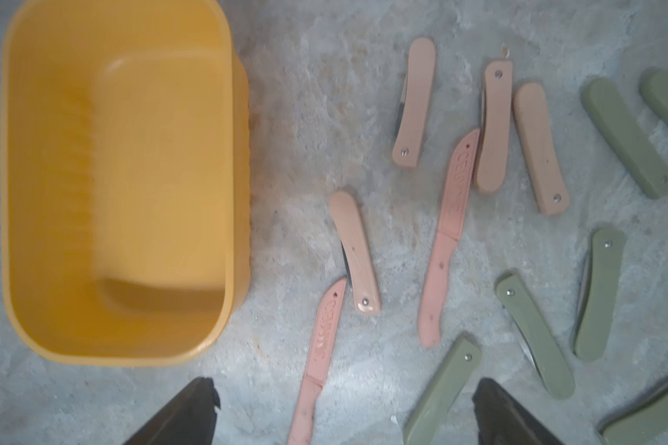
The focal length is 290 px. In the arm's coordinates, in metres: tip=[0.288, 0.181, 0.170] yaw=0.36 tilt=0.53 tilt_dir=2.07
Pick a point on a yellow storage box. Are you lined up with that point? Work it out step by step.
Yellow storage box: pixel (118, 353)
Going straight down, the gripper lands at: (359, 296)
Offset right in the image ≈ -0.172 m
Offset up in the image ≈ -0.033 m
Image right, in the arm's axes = (cos(yaw), sin(yaw)) = (cos(0.36), sin(0.36)) = (0.936, 0.352)
Image up, in the arm's axes = (-sin(yaw), cos(yaw)) = (-0.352, 0.936)
Move = offset right × image right + offset up × image up = -0.172 × (0.936, 0.352) + (-0.033) × (-0.352, 0.936) = (-0.149, -0.091) m
Goal = tip + move = (0.288, 0.181) + (-0.149, -0.091) = (0.139, 0.090) m
Length of the move = √((-0.149)² + (-0.091)²) = 0.175 m
Lined up (within 0.02 m)? 0.175 ≥ 0.02, so no
